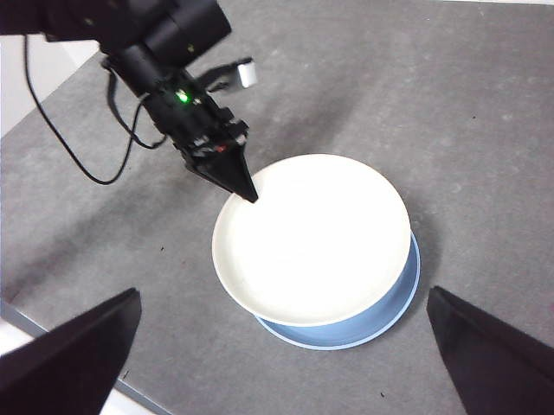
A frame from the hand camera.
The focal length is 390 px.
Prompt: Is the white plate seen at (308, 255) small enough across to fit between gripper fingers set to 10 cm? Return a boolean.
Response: False

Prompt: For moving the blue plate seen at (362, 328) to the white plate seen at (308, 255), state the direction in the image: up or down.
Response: up

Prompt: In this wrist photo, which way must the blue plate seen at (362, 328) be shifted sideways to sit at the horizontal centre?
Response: left

